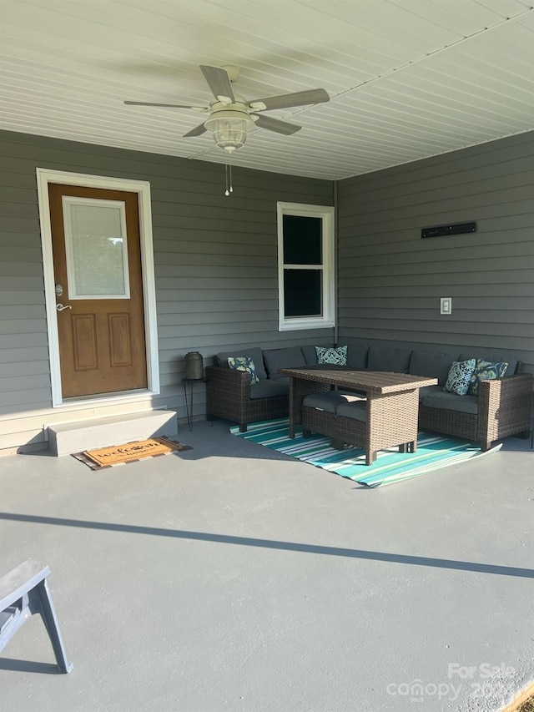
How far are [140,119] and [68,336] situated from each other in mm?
2032

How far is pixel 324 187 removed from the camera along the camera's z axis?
21.1 ft

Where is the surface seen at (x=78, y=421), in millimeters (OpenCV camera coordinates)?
(-1715, 601, 4793)

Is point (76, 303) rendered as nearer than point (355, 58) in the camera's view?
No

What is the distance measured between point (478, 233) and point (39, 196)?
4.01 meters

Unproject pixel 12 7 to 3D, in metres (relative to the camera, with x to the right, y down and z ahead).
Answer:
(-1.22, -1.66, 2.52)

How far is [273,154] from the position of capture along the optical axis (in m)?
5.25

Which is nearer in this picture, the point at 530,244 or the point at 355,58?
the point at 355,58

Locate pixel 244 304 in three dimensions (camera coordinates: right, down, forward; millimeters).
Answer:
(-248, -581, 5902)

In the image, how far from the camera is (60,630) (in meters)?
2.05

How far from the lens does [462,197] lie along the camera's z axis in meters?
5.12

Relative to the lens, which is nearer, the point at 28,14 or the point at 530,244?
the point at 28,14

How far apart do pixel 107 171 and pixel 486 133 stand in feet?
11.3

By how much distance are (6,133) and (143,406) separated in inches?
105

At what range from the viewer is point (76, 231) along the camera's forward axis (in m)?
4.91

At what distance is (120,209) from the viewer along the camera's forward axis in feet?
16.8

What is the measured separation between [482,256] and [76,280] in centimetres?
385

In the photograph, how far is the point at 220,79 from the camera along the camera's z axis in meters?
2.75

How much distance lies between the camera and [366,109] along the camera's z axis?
13.2 feet

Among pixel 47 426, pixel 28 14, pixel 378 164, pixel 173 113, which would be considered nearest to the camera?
pixel 28 14

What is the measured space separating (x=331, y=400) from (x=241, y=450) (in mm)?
890

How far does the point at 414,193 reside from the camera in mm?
5586

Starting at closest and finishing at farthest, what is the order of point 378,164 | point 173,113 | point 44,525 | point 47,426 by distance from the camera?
point 44,525
point 173,113
point 47,426
point 378,164
